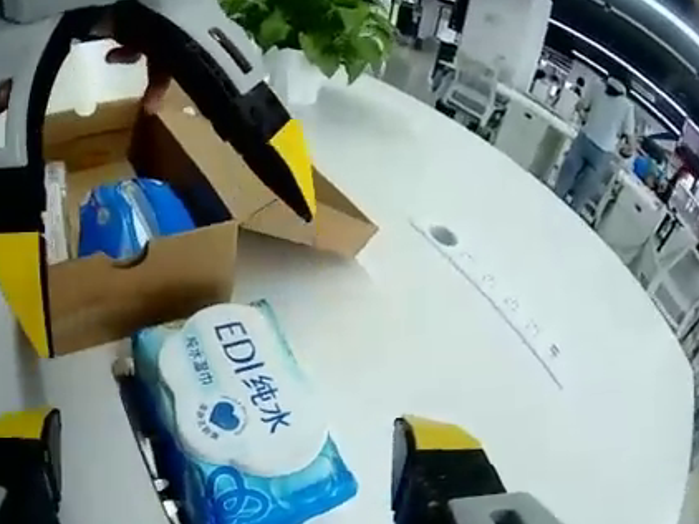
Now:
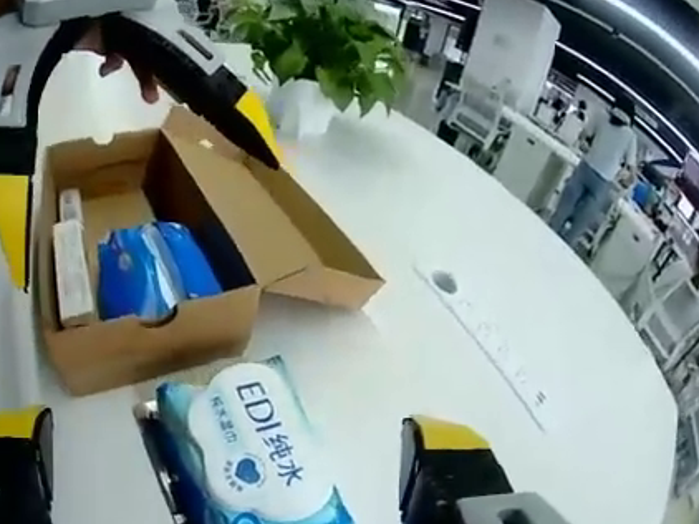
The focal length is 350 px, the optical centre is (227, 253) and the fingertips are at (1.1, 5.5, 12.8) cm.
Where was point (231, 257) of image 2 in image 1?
[208, 200]
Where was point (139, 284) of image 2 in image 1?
[116, 234]
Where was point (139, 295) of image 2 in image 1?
[115, 244]
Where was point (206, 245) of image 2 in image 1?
[186, 197]
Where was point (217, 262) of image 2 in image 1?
[197, 210]
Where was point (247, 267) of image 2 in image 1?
[226, 207]
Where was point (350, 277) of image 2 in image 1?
[334, 213]
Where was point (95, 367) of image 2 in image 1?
[68, 318]
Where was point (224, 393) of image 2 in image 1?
[200, 333]
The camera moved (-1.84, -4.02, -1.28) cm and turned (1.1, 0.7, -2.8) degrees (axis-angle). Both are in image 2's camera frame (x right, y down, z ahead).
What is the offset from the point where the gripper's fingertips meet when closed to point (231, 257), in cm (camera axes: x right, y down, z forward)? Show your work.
In image 1: (208, 200)
Lens distortion: small
Without the rotation = (208, 200) rotated by (-1.1, -0.7, 2.8) degrees = (206, 206)
Shift in y = 206 - 257 = -51 px
Pixels from centre = 206 - 253 = -47 px
Depth = (focal length * move down - pixels from centre * move ahead) / shift = (350 * (-4.02) - (-47) * (-1.28)) / (-51) = (-1407 - 60.16) / (-51) = -1467.16 / (-51) = 28.8 cm
Right of the camera = (x - centre x) * depth / focal length = (231 - 227) * 28.8 / 350 = 0.3 cm
Down from the camera = (y - centre y) * depth / focal length = (257 - 253) * 28.8 / 350 = 0.3 cm
Offset = (right, down, depth) - fingertips = (0.3, 0.3, 28.8) - (1.1, 5.5, 12.8) = (-0.8, -5.2, 16.0) cm
If I closed now, would that point be between the fingertips? no
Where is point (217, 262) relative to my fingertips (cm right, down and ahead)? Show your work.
In image 1: (197, 210)
Lens distortion: small
Without the rotation = (197, 210) rotated by (-1.1, -0.7, 2.8) degrees = (195, 215)
Shift in y = 215 - 262 = -47 px
Pixels from centre = 215 - 253 = -38 px
Depth = (focal length * move down - pixels from centre * move ahead) / shift = (350 * (-4.02) - (-38) * (-1.28)) / (-47) = (-1407 - 48.64) / (-47) = -1455.64 / (-47) = 31.0 cm
Right of the camera = (x - centre x) * depth / focal length = (217 - 227) * 31.0 / 350 = -0.9 cm
Down from the camera = (y - centre y) * depth / focal length = (262 - 253) * 31.0 / 350 = 0.8 cm
Offset = (right, down, depth) - fingertips = (-0.9, 0.8, 31.0) - (1.1, 5.5, 12.8) = (-2.0, -4.7, 18.2) cm
If I closed now, would that point be between the fingertips? no
